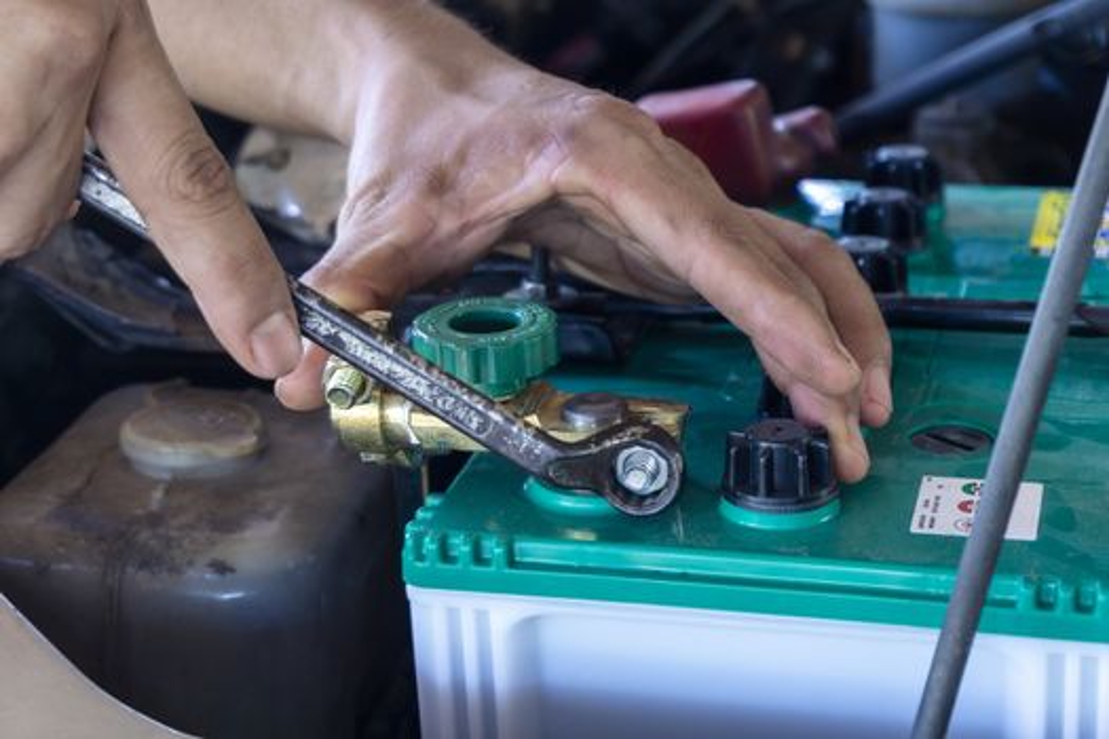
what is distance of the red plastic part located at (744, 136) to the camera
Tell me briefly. The camera sees the red plastic part located at (744, 136) at a depth of 32.4 inches.
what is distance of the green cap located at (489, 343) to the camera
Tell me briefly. The camera sees the green cap located at (489, 343) at a depth of 24.2 inches.
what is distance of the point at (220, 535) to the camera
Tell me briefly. The camera sees the point at (220, 535) at a depth of 26.0 inches.
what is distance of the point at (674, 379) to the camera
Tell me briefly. The camera sees the point at (674, 379) at a depth of 27.3 inches.
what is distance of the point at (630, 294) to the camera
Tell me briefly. The camera sees the point at (630, 294) at a depth of 28.6 inches.
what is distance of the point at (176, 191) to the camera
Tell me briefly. The camera sees the point at (176, 191) at a depth of 21.8 inches.
